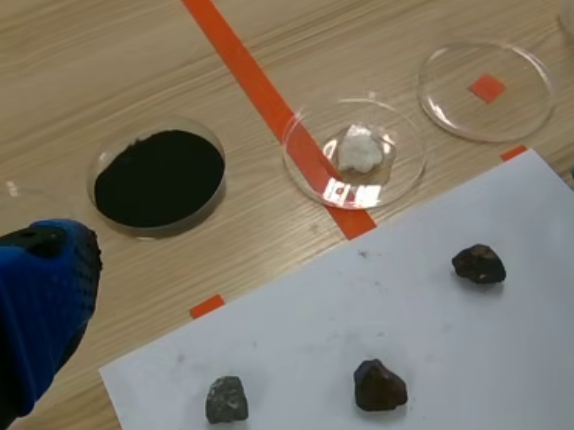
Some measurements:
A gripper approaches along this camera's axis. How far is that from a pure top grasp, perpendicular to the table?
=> 33°
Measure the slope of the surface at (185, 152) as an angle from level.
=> 4°
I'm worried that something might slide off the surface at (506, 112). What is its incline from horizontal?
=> 0°
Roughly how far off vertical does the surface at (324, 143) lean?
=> 88°
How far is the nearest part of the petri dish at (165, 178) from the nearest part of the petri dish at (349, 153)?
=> 3.7 cm
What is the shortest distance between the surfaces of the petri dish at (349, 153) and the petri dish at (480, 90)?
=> 1.6 cm
